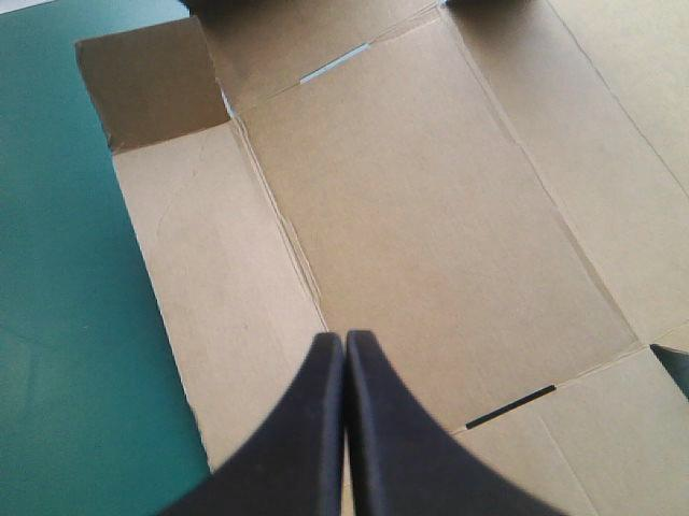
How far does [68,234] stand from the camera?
1.465ft

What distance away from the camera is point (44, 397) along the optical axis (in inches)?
14.53

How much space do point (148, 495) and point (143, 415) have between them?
0.164 feet

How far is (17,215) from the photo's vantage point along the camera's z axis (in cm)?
45.9

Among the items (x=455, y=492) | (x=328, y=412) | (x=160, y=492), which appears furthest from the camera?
(x=160, y=492)

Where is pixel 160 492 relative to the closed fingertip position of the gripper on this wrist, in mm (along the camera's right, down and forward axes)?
(-112, 130, 212)

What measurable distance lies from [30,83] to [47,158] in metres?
0.118

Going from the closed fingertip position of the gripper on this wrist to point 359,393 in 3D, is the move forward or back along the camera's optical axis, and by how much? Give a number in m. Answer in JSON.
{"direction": "back", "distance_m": 0.031}

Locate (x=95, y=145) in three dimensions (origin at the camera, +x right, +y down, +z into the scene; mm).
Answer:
(-230, -81, 505)

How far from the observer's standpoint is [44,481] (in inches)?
13.31

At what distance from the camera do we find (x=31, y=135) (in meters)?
0.514

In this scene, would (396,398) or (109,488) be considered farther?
(109,488)

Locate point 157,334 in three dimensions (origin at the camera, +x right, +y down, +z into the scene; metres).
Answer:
(-0.134, 0.076, 0.393)

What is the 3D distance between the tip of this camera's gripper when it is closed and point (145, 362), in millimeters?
302

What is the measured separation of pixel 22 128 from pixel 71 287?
0.664ft

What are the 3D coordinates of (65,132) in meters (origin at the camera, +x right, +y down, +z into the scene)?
(-0.263, -0.095, 0.515)

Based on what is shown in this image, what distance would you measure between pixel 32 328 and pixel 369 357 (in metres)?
0.380

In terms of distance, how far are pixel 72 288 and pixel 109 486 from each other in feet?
0.507

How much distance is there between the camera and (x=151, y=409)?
0.362 meters

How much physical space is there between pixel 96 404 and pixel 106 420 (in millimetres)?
14

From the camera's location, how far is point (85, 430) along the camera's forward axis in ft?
1.165

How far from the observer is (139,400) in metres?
0.365

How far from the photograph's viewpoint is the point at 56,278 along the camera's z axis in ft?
1.385

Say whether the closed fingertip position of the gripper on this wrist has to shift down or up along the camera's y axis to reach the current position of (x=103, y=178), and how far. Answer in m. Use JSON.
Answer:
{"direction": "up", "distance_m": 0.079}

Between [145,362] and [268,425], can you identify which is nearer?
[268,425]

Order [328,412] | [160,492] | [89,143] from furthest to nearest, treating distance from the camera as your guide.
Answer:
[89,143] > [160,492] > [328,412]

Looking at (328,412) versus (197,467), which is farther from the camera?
(197,467)
